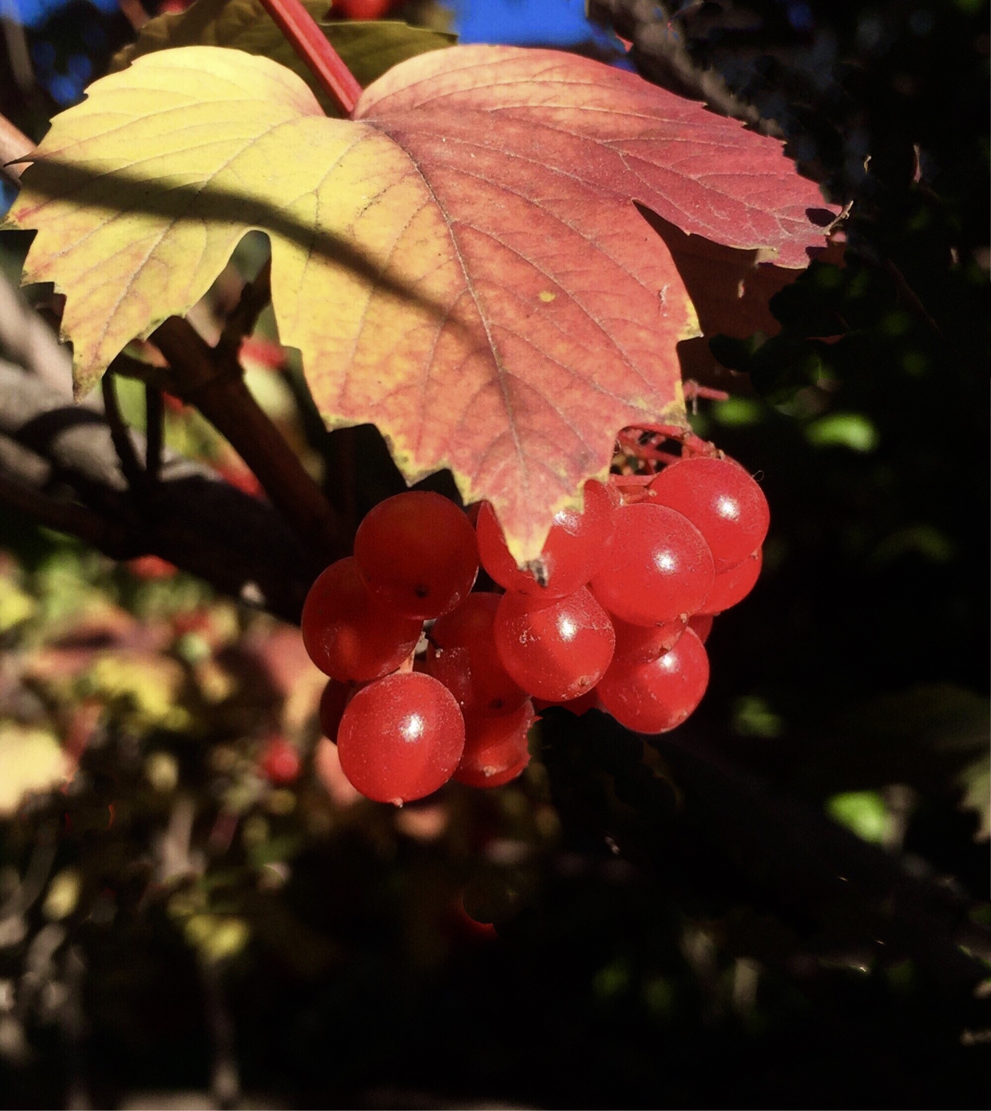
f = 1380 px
1. How much distance lies between the glossy red berry near (558,550) and the berry stem cluster near (532,619), point to point? Answer in a sentence.
The distance of the glossy red berry near (558,550) from the berry stem cluster near (532,619) is about 0.6 cm.
2. Longest side of the berry stem cluster near (532,619) — how long? Answer in a sentence.
Based on the photo, the length of the berry stem cluster near (532,619) is estimated at 3.6 cm.
3. Say the depth of the glossy red berry near (558,550). Answer in a sentence.
The picture puts the glossy red berry near (558,550) at a depth of 9.5 cm.
